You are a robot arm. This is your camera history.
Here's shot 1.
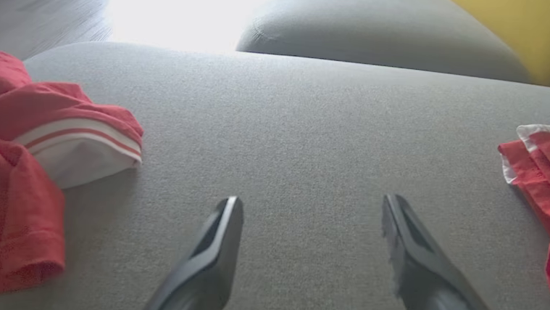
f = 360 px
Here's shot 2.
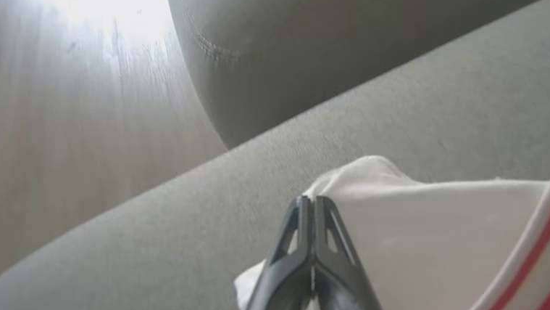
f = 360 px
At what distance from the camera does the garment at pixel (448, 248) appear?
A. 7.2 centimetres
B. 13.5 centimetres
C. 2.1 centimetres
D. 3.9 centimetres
B
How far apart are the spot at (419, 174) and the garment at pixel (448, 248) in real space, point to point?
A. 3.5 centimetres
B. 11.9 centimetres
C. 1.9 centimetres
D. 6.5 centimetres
A
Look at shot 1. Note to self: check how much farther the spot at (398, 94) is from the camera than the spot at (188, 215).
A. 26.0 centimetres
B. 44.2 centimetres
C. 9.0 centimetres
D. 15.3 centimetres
D
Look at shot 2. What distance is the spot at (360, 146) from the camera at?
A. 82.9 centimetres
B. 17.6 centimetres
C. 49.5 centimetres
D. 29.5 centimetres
B
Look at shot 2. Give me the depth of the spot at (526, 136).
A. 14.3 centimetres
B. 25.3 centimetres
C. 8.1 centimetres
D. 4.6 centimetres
A
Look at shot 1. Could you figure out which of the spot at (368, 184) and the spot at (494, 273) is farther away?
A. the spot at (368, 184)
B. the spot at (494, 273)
A
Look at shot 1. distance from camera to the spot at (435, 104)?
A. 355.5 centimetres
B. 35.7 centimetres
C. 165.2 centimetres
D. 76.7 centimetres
B
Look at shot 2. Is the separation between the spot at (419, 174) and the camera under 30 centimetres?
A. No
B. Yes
B
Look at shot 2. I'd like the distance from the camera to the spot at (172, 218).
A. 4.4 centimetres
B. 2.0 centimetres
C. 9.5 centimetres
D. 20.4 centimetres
D
